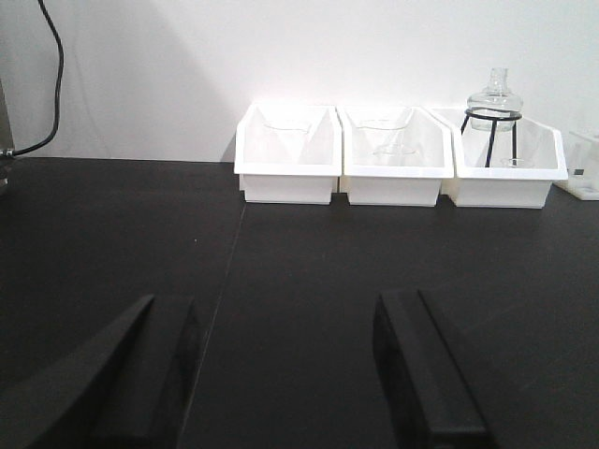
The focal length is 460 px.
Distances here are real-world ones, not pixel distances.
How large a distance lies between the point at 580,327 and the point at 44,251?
22.35 inches

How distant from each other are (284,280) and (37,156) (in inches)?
25.32

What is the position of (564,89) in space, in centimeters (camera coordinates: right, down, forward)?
(49.2, -20.7, 82.8)

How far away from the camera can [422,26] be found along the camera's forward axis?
786 millimetres

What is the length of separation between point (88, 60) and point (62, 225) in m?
0.358

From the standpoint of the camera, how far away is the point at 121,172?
81.9cm

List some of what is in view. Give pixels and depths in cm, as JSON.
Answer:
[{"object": "flask", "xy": [492, 93], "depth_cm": 69.7}]

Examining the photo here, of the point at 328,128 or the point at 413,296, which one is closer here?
the point at 413,296

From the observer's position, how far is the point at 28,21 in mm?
794

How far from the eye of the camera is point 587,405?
34.0 cm

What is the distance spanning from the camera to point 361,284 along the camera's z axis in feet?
1.602

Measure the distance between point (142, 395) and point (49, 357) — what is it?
0.353m

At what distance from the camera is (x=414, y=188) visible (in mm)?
677

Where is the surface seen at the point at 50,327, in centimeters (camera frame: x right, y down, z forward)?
(-21.0, 10.8, 41.4)

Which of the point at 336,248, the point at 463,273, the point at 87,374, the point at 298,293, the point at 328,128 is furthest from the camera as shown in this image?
the point at 328,128

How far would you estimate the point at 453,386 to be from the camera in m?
0.081

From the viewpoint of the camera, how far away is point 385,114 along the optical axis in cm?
83.3

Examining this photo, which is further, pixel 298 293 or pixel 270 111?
pixel 270 111
